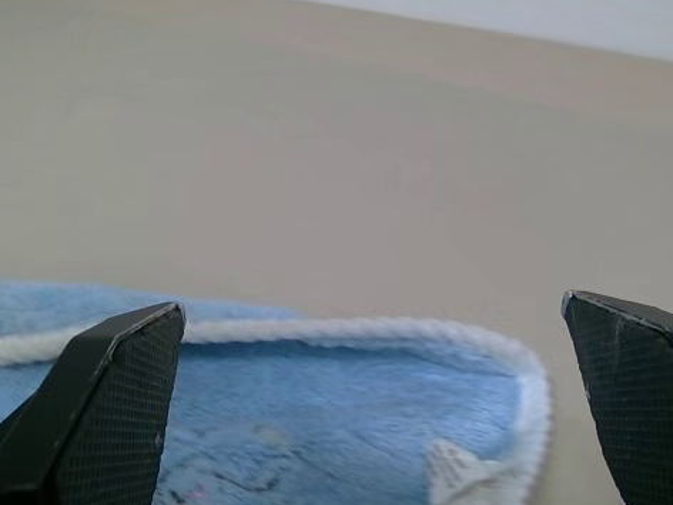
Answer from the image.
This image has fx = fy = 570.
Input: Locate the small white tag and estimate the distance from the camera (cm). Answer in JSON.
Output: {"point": [462, 474], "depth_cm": 14.0}
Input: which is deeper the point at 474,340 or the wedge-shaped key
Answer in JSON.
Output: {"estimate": null}
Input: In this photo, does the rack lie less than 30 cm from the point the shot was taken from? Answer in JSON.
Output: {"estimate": null}
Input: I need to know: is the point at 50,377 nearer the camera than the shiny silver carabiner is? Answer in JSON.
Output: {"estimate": null}
